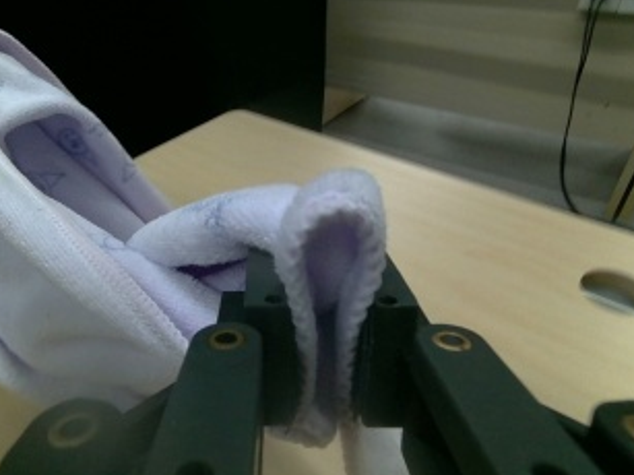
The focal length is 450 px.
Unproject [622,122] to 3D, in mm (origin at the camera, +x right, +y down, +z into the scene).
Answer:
(827, -312, 1307)

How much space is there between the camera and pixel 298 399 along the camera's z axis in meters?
0.083

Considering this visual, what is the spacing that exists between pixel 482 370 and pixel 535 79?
1498 mm

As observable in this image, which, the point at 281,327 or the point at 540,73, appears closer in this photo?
the point at 281,327

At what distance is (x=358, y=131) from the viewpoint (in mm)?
1957

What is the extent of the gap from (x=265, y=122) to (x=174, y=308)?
0.564 meters

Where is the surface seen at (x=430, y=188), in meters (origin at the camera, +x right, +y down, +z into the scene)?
(0.124, -0.054, 0.512)

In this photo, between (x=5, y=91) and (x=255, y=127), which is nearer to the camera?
(x=5, y=91)

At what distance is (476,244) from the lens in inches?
17.11

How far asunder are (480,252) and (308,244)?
37.7cm

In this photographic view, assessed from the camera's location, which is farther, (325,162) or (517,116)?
(517,116)

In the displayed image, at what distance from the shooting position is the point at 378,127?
195.9cm

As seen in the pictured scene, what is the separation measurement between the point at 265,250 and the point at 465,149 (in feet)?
5.875

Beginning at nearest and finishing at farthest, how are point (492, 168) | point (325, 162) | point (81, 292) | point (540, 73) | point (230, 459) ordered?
point (230, 459) → point (81, 292) → point (325, 162) → point (540, 73) → point (492, 168)

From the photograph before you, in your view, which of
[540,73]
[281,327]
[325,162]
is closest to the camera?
[281,327]

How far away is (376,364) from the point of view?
0.259ft

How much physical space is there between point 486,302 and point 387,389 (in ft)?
1.065

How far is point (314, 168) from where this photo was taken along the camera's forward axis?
56.0cm

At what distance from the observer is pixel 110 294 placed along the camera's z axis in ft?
0.443

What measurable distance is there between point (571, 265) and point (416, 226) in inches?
5.33

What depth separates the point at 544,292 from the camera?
0.386 meters

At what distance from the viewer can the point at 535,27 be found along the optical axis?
1282 millimetres

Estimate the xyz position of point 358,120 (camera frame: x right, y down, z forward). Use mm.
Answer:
(178, -517, 2020)
